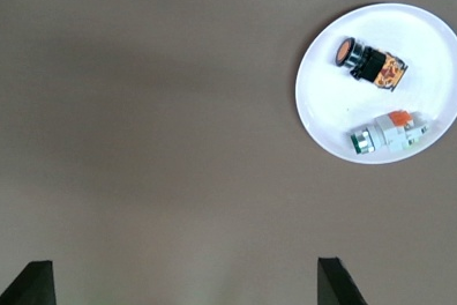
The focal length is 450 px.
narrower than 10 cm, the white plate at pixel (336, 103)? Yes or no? No.
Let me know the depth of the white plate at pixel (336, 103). Estimated at 0.510 m.
